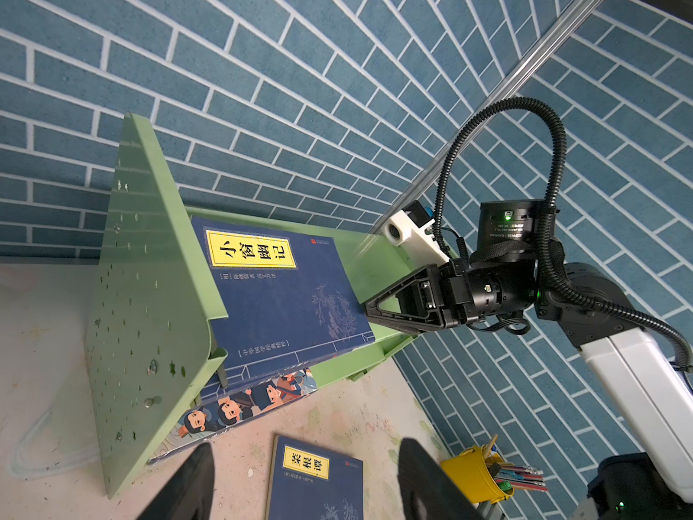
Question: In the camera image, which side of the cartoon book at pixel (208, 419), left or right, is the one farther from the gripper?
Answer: Left

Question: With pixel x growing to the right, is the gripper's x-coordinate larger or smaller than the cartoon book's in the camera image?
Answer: Larger

